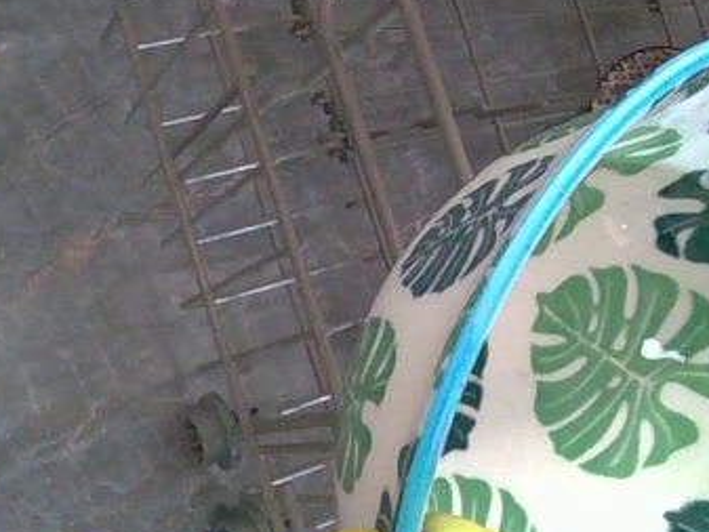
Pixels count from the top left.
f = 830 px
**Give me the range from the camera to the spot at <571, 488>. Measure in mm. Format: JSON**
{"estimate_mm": 164}

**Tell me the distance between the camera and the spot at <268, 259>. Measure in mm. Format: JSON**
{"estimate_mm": 435}

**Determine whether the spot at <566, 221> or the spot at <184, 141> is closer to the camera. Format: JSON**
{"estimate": "spot at <566, 221>"}

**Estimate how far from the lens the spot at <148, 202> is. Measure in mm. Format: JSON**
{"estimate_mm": 417}

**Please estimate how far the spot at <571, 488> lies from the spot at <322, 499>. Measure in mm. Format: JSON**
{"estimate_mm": 262}

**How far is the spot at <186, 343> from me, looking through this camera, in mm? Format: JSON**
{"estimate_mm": 410}

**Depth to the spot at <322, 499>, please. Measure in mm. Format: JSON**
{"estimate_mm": 410}

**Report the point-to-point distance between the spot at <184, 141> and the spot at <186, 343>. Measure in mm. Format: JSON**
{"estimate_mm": 103}

